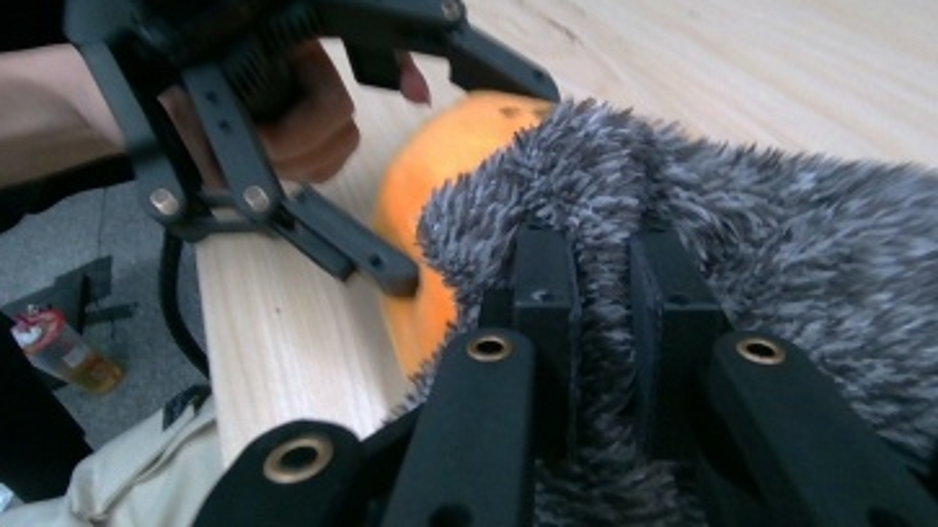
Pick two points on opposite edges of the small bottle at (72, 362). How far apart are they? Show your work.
Actual size ≈ 18.9 cm
Opposite edges: (22, 315), (103, 392)
Size in the image = √((103 - 22)² + (392 - 315)²) = 112 px
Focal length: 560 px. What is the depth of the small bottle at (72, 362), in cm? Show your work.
Depth = focal length × actual size / size in the image = 560 × 18.9 / 112 = 94.5 cm
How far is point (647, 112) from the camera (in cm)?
31.7
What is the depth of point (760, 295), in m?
0.097
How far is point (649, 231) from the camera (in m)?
0.095
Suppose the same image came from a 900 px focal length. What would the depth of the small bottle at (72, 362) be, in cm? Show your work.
Depth = focal length × actual size / size in the image = 900 × 18.9 / 112 = 151.9 cm
